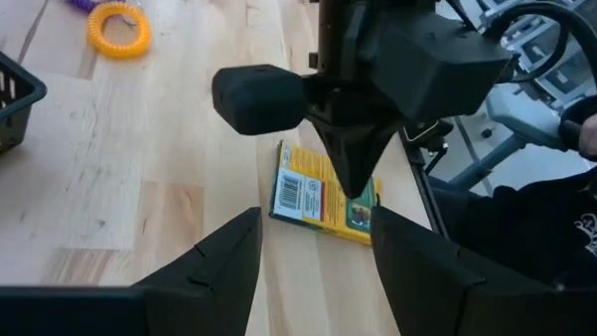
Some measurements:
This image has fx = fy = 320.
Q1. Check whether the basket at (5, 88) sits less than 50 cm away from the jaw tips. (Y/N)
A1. Y

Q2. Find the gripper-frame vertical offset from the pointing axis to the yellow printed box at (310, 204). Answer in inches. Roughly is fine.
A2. down by 3

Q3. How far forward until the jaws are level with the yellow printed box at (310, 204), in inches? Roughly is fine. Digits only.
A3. 6

